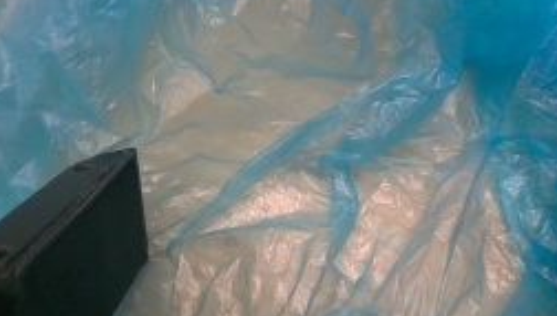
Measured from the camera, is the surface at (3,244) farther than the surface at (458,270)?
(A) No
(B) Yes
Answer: (A)
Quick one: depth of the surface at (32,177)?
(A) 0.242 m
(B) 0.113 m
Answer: (B)
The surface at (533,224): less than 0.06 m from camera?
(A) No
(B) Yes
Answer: (A)
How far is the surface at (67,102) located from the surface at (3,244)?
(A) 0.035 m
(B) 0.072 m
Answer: (B)
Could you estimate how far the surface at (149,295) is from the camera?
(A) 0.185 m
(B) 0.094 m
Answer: (B)
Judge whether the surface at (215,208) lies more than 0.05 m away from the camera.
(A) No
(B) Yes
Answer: (B)
